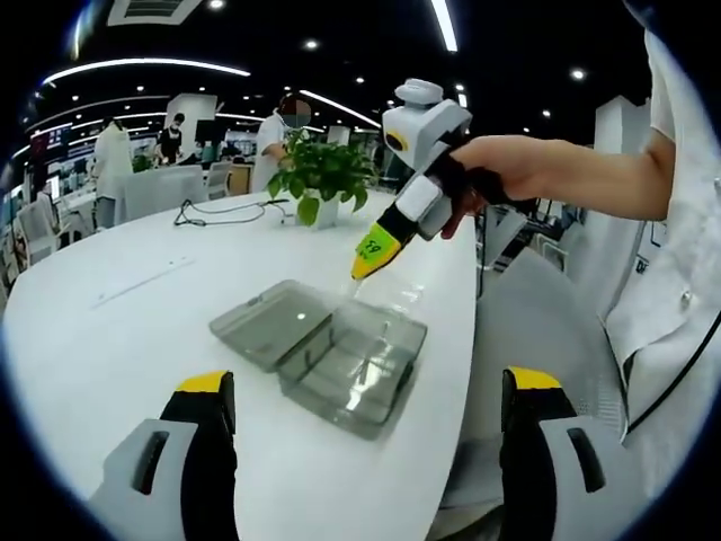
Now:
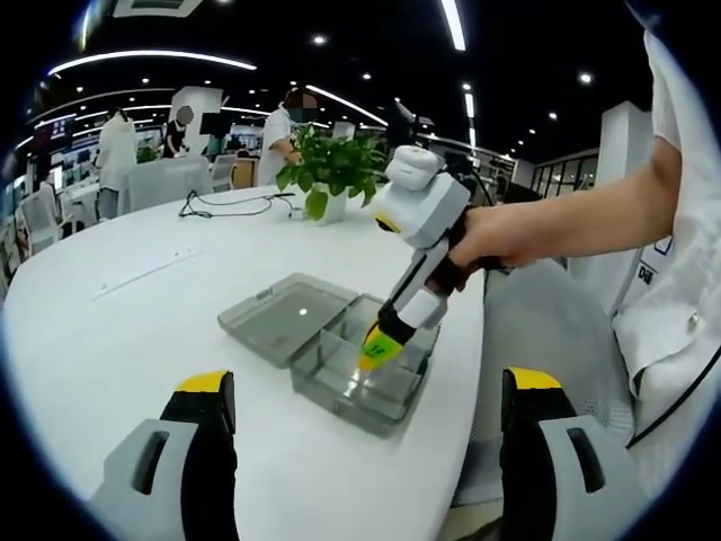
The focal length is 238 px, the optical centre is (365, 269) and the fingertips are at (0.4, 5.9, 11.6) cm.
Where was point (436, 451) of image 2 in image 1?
[428, 452]
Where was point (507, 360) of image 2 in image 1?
[498, 360]
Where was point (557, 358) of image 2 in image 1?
[550, 358]
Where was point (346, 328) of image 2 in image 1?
[333, 333]
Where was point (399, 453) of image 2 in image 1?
[387, 455]
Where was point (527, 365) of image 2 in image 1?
[525, 365]
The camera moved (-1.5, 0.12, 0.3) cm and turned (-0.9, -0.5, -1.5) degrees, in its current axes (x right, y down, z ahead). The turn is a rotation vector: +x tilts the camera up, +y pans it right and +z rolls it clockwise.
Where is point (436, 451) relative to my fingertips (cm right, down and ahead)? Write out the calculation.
Match in image 1: (428, 452)
Lens distortion: too large to triangulate
Depth by eye ~ 17.1 cm
Right of the camera ~ 6.8 cm
Down from the camera ~ 17.5 cm
From the fingertips = (right, down, depth) - fingertips = (6.8, 17.5, 17.1) - (0.4, 5.9, 11.6) = (6.4, 11.6, 5.5) cm
Between the fingers? no
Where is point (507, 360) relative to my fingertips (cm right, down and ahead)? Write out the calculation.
Match in image 1: (498, 360)
Lens distortion: too large to triangulate
Depth by eye ~ 27.1 cm
Right of the camera ~ 19.7 cm
Down from the camera ~ 12.7 cm
From the fingertips = (right, down, depth) - fingertips = (19.7, 12.7, 27.1) - (0.4, 5.9, 11.6) = (19.3, 6.8, 15.5) cm
Between the fingers? no
